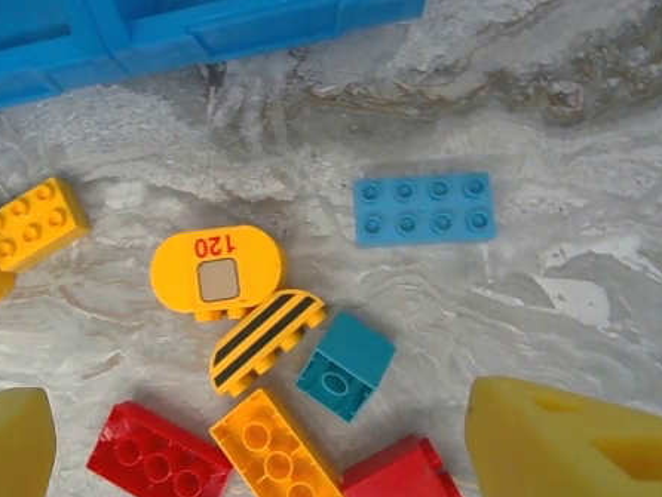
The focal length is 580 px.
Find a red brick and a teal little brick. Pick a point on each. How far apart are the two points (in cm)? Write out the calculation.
Red brick: at (159, 465), depth ≈ 27.1 cm
Teal little brick: at (337, 371), depth ≈ 26.1 cm
Gap across the image ≈ 9.5 cm
Depth gap = 27.1 - 26.1 = 1.0 cm
Total distance = √(gap across the image² + depth gap²) = √(9.5² + 1.0²) = 9.6 cm
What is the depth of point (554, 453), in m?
0.07
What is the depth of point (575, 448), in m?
0.07
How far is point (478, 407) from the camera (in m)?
0.09
